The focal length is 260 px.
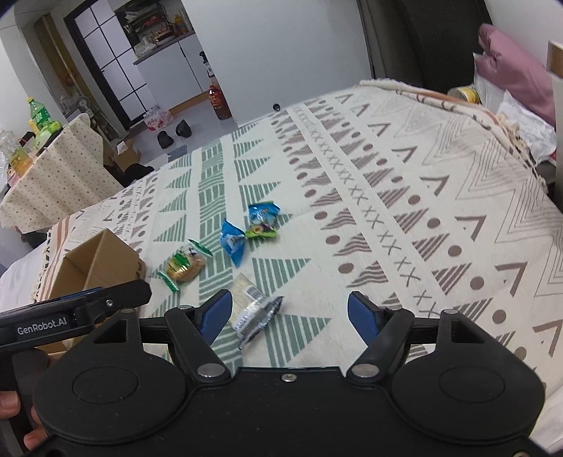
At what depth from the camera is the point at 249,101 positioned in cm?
146.3

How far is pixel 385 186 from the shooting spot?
1.148 feet

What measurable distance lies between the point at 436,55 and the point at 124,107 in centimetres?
347.8

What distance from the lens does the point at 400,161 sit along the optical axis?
1.214 ft

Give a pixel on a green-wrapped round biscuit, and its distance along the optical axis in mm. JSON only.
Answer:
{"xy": [185, 265], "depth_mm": 347}

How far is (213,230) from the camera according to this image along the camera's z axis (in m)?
0.409

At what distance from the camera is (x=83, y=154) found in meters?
0.755

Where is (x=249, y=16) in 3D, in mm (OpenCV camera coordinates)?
(-211, -1159, 1055)

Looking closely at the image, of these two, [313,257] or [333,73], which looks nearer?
[313,257]

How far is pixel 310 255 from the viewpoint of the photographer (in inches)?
12.68

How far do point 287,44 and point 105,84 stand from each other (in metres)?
2.614

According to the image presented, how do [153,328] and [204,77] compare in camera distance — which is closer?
[153,328]

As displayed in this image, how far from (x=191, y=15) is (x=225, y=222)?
53.70 inches

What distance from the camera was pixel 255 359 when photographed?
0.251 m

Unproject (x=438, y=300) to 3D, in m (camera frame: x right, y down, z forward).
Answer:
(0.151, 0.070, 0.227)

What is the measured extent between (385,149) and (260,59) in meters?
1.261

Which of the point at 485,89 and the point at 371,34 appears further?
the point at 371,34

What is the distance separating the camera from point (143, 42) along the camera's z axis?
1.968m
